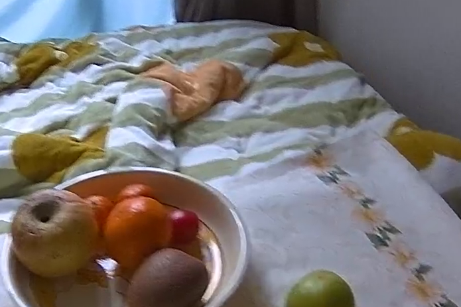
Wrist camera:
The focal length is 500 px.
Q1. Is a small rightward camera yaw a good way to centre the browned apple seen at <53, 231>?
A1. no

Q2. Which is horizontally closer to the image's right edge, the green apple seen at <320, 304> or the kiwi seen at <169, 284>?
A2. the green apple

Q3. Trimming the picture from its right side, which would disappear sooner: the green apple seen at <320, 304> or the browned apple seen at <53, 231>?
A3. the green apple

